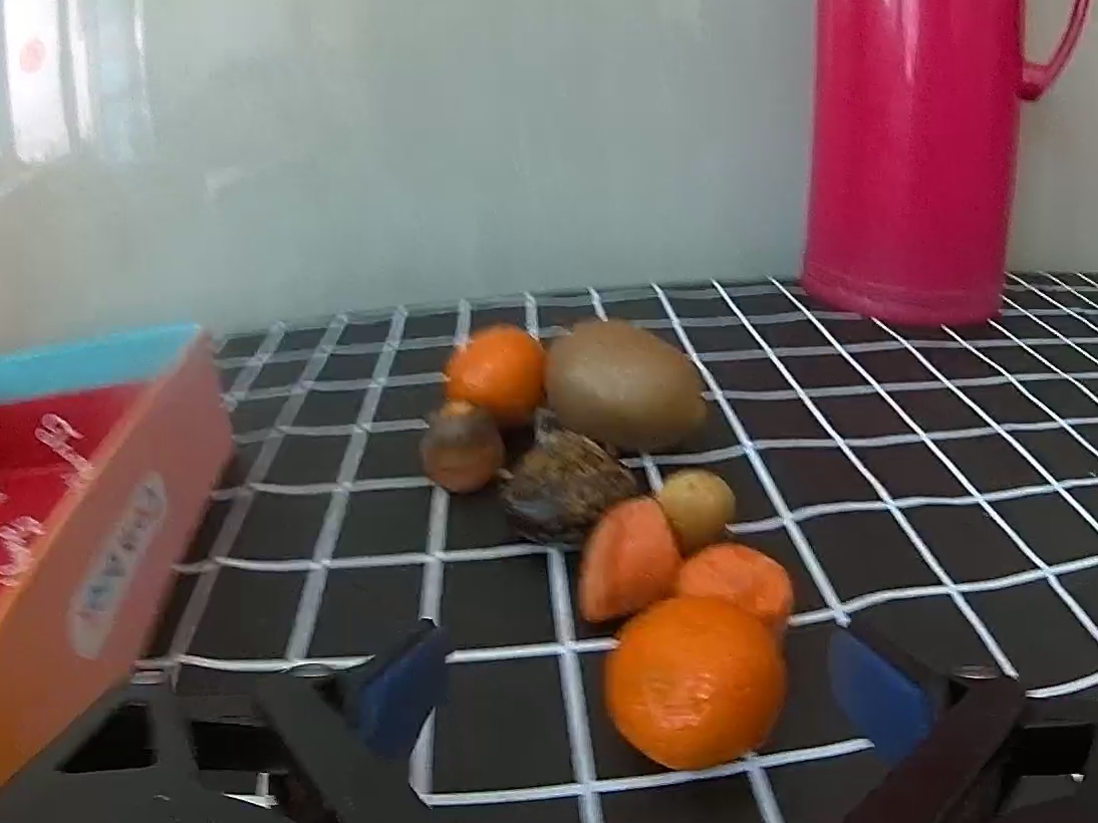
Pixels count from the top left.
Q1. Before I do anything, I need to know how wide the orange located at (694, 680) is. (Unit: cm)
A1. 3.9

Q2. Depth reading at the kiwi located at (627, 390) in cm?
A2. 26.8

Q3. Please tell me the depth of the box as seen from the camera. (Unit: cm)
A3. 24.3

